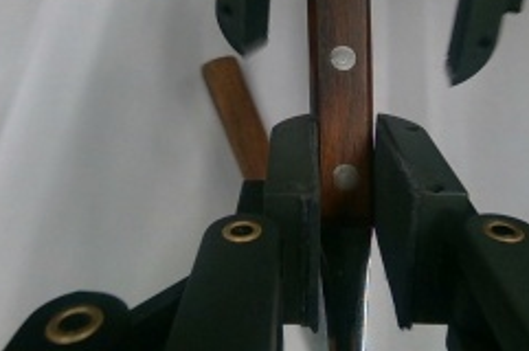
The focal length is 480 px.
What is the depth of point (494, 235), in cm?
6.6
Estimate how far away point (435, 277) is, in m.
0.075
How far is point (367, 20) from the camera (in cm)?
9.2
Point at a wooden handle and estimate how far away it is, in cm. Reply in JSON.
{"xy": [224, 80], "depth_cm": 19.3}
